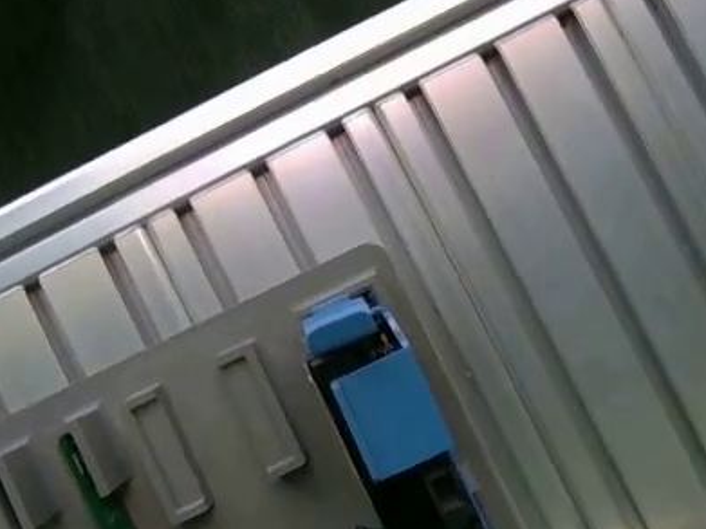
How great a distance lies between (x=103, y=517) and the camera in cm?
29.7

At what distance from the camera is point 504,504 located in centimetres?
31.9

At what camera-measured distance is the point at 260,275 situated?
0.328 m

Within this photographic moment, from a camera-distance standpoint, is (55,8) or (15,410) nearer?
(15,410)

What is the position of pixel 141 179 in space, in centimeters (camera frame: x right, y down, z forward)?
(-10.0, -4.0, 33.6)

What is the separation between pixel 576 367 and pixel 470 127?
0.393 ft

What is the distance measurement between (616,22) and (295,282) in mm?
192

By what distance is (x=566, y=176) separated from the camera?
327 millimetres

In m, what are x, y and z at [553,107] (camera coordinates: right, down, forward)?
(0.092, -0.073, 0.329)

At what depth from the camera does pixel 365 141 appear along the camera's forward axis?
330 mm

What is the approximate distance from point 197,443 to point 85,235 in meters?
0.109

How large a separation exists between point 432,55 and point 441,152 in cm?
4.5

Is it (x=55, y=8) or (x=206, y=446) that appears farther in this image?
(x=55, y=8)

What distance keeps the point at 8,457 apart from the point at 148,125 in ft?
3.030

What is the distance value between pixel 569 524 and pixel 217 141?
0.239 m

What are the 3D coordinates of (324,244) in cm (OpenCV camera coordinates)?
(-1.3, -0.9, 32.9)

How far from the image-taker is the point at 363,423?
0.549 ft

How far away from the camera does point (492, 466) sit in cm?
32.5

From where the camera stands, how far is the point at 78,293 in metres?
0.329

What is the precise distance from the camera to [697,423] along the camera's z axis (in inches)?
12.76
